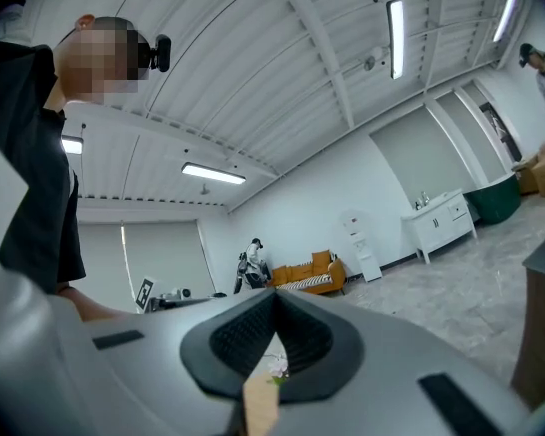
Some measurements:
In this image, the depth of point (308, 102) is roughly 1.87 metres.
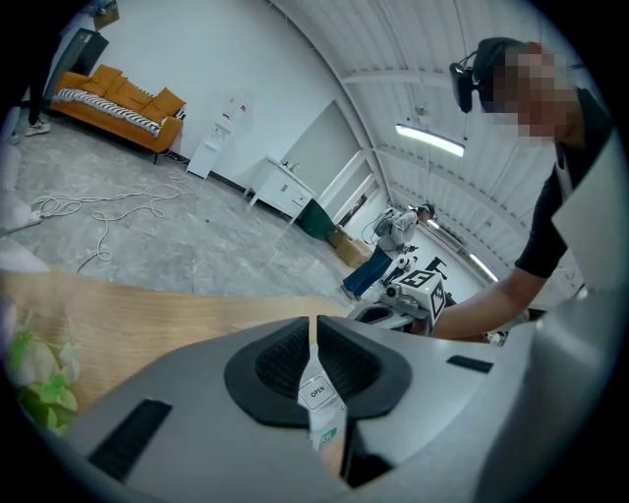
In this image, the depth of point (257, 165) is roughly 2.26 metres.
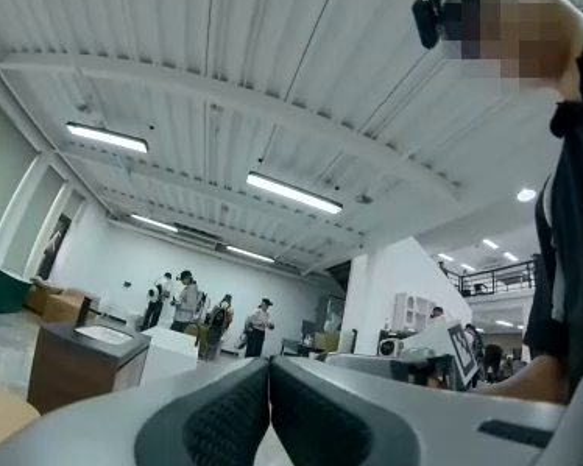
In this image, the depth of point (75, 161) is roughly 3.25 metres.
